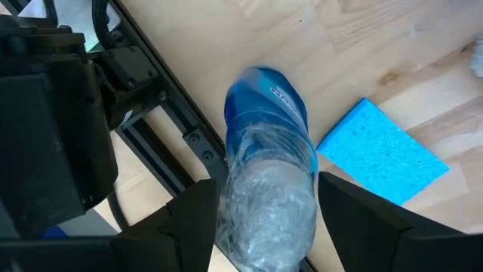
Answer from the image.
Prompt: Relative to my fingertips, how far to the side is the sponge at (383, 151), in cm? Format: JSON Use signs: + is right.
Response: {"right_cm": 11.4}

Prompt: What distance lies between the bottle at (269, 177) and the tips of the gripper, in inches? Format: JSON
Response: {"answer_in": 0.4}

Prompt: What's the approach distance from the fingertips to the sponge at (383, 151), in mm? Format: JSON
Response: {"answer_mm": 105}

